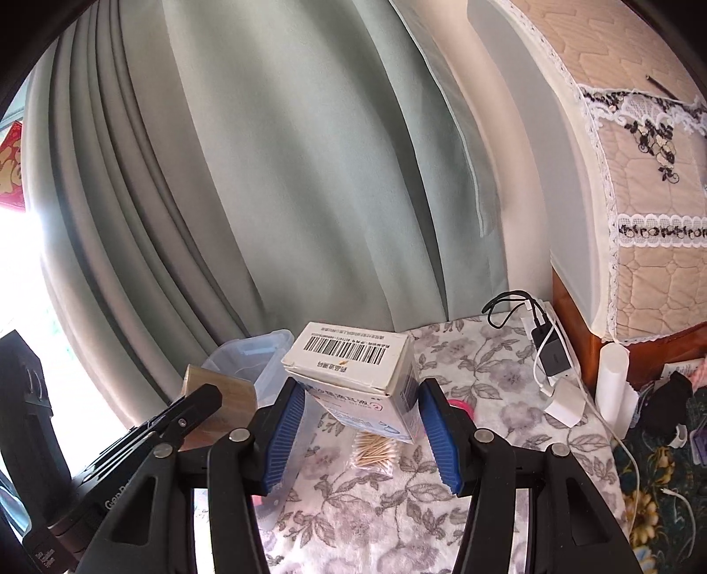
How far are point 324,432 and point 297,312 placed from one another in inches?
10.48

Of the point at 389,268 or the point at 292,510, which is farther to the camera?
the point at 389,268

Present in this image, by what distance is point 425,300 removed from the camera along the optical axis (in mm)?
488

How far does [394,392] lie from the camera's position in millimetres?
83

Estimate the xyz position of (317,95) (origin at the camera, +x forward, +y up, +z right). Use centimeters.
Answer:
(29.7, 31.0, -6.0)

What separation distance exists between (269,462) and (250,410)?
5.10 inches

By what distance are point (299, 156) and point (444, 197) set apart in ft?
0.77

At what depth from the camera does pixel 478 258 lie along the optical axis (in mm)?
428

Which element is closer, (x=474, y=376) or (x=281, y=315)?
(x=474, y=376)

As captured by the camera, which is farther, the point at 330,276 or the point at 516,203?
the point at 330,276

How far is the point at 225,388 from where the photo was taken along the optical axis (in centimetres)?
17.6

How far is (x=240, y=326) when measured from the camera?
0.63m

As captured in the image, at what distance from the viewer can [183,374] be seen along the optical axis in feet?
1.56

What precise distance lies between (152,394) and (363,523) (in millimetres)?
401

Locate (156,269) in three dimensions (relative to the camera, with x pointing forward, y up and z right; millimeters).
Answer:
(449, 88, -425)

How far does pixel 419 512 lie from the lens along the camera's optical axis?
9.71 inches

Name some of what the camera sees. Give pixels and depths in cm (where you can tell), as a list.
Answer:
- flowered cloth [477, 362]: 41.3 cm
- white cylinder [612, 384]

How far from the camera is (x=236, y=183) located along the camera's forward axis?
40.0 centimetres
